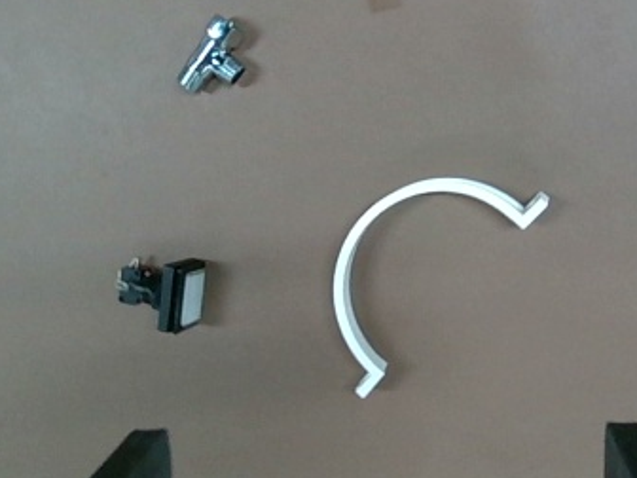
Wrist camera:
Query: Let me know the depth of the surface at (533, 287). Round it. Say it as you would aloud.
Result: fifty-three centimetres
Query: If I drew a straight line from the surface at (14, 444) to the surface at (510, 357), how long would it be? Round it. Say it as you would aloud.
Result: forty centimetres
Query: What distance is there between the surface at (254, 441) and the surface at (275, 264)? Round it. Say it as you would aloud.
Result: fourteen centimetres
